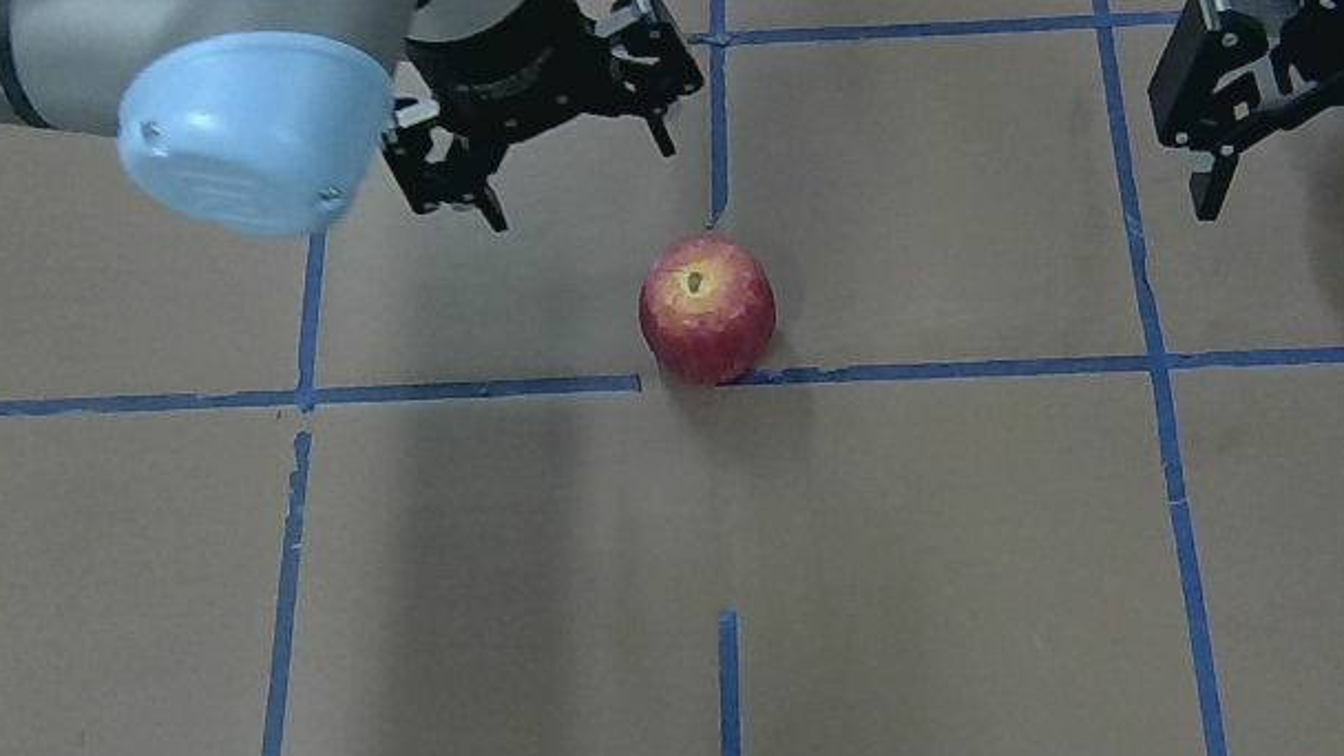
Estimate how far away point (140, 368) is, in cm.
91.0
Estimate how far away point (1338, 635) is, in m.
0.805
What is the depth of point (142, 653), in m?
0.835
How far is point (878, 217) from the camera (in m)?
0.925
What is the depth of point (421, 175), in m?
0.714
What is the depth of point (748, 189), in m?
0.939
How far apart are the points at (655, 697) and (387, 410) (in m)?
0.232
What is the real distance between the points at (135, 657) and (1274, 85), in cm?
63.3
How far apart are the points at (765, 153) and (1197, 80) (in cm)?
42.8
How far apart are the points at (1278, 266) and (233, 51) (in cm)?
64.8
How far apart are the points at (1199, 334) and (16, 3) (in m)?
0.642
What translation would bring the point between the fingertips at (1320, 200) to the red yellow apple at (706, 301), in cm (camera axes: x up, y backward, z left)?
-2.5, -22.3, 23.9
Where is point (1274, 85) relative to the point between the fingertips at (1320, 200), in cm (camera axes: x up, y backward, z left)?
3.4, 5.4, 3.9
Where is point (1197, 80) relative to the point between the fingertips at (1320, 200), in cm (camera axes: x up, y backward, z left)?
3.3, 6.7, 7.1
